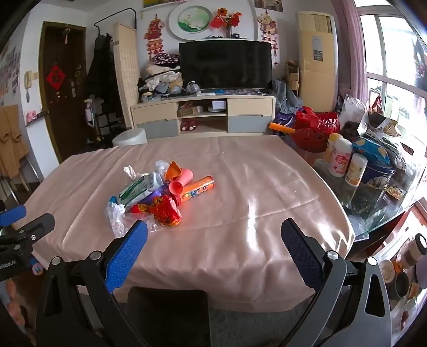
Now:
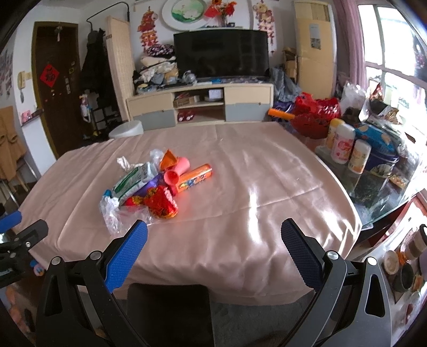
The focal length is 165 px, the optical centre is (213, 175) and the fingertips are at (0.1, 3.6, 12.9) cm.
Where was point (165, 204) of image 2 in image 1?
[169, 213]
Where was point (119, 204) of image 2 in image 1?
[125, 211]
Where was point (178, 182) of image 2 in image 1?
[182, 192]
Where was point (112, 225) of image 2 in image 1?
[118, 230]
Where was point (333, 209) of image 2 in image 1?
[328, 221]
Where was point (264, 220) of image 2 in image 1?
[261, 230]
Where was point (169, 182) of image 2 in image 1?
[173, 192]
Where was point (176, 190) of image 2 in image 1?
[179, 200]
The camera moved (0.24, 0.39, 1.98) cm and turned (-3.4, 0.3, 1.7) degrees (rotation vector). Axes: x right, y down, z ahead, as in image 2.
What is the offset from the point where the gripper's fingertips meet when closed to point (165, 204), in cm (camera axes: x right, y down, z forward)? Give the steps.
In image 1: (169, 213)
Lens distortion: small
Corrected for the turn = (169, 213) rotated by (3.4, -0.3, -1.7) degrees = (170, 204)
Parallax in x = 170 - 165 = 5 px, too small to triangulate
Depth: about 24.1 cm
Right of the camera: about -7.2 cm
Down from the camera: about 4.4 cm
Offset = (right, down, depth) - fingertips = (-7.2, 4.4, 24.1) - (0.1, 3.6, 12.9) = (-7.3, 0.8, 11.2) cm
Between the fingers? no
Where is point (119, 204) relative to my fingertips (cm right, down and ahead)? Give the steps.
In image 1: (125, 211)
Lens distortion: too large to triangulate
Depth: about 27.2 cm
Right of the camera: about -17.7 cm
Down from the camera: about 5.5 cm
Offset = (right, down, depth) - fingertips = (-17.7, 5.5, 27.2) - (0.1, 3.6, 12.9) = (-17.8, 1.9, 14.3) cm
Between the fingers? no
